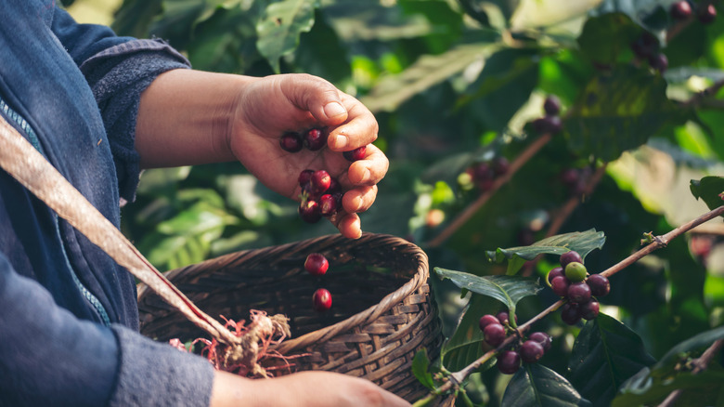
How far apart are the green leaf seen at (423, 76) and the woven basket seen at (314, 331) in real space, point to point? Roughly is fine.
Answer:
~42 cm
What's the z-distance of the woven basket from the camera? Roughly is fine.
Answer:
~75 cm
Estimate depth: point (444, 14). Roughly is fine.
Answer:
~117 cm
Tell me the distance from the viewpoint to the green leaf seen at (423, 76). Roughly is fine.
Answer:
~106 cm
